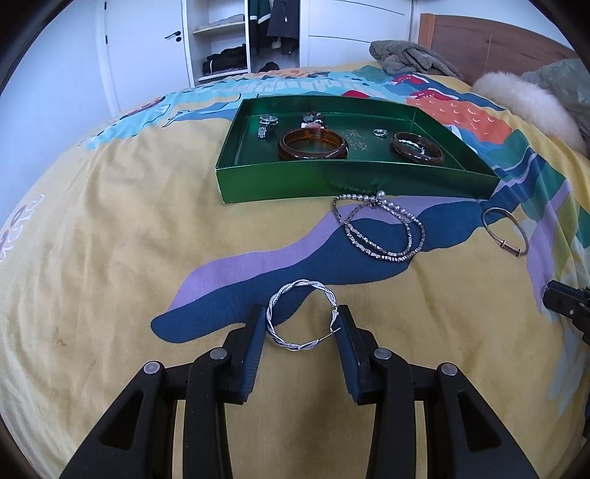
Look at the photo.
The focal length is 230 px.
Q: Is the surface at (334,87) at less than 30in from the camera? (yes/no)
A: yes
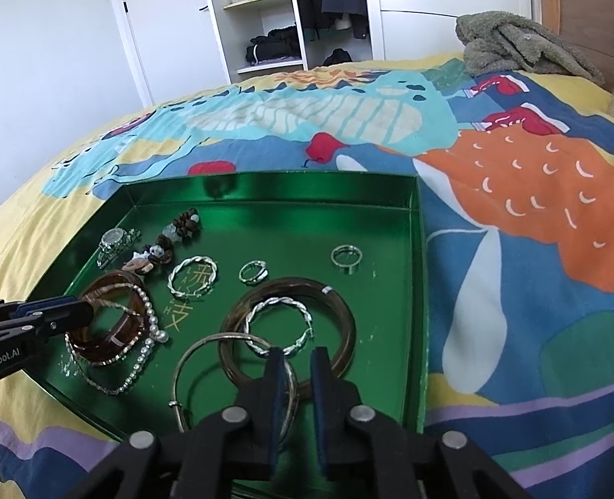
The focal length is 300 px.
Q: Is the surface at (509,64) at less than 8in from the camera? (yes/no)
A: no
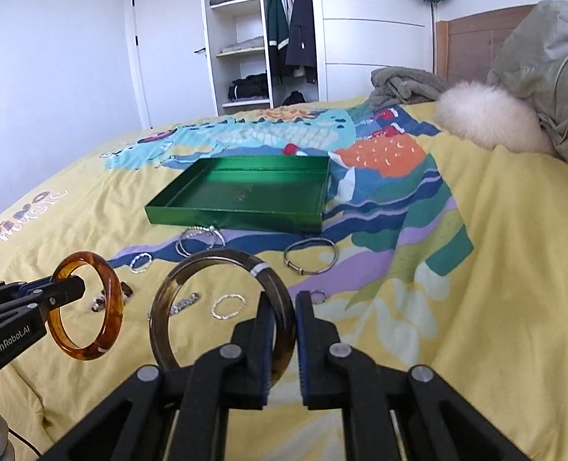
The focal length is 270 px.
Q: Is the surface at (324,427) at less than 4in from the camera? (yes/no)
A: no
